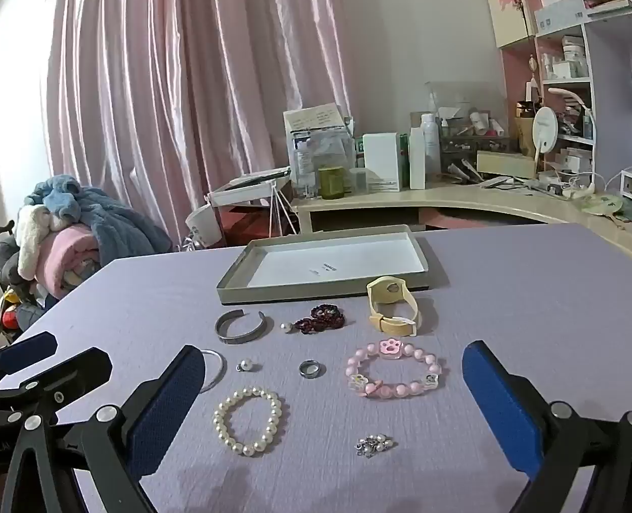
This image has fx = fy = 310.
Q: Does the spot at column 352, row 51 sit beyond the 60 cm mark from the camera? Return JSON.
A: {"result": true}
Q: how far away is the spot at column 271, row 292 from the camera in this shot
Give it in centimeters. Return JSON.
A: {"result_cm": 42.1}
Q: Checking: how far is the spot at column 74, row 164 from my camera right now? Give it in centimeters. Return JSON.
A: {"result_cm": 124.3}
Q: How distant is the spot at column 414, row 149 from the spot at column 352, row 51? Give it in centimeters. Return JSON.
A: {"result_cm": 49.7}
